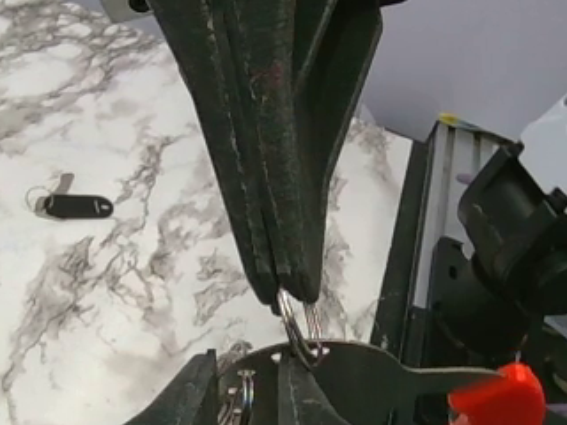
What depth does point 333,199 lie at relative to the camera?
0.597 m

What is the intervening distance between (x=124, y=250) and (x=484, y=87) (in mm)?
429

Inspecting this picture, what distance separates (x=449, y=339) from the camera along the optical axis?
492 millimetres

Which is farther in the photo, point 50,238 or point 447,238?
point 447,238

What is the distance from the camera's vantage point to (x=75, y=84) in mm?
610

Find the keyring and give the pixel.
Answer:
[77,208]

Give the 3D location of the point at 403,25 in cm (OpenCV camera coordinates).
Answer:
(11.8, -18.3, 70.9)

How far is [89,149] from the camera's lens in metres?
0.549

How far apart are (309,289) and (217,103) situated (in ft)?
0.124

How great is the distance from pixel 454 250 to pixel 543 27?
0.821ft

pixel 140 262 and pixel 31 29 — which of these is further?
pixel 31 29

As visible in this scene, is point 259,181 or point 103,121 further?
point 103,121

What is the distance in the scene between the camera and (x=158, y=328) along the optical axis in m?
0.436

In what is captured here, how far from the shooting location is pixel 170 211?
523 mm

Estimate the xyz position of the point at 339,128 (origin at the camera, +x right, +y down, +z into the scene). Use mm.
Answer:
(12, -18, 156)

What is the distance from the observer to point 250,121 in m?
0.125

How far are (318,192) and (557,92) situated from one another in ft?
2.101

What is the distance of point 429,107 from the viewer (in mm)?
754
